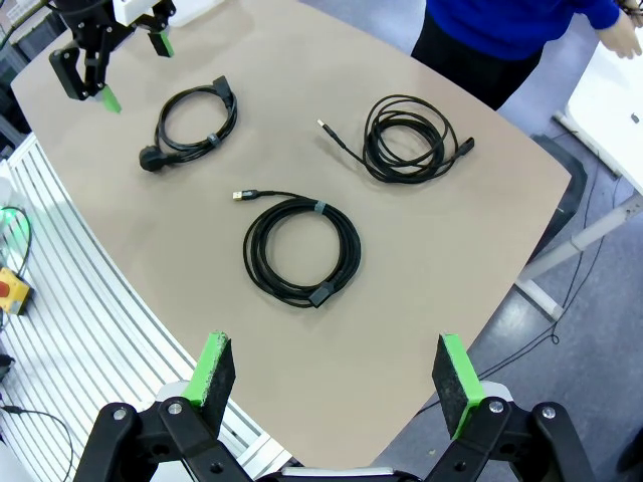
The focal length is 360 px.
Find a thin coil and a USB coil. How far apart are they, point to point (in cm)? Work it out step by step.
Thin coil: pixel (407, 137), depth ~ 52.7 cm
USB coil: pixel (302, 250), depth ~ 47.6 cm
Difference in the image plane ~ 23.3 cm
Depth difference = 52.7 - 47.6 = 5.1 cm
Straight-line distance = sqrt(difference in the image plane**2 + depth difference**2) = sqrt(23.3**2 + 5.1**2) = 23.9 cm
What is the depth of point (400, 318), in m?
0.444
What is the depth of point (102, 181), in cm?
52.3
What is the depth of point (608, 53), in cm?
63.2
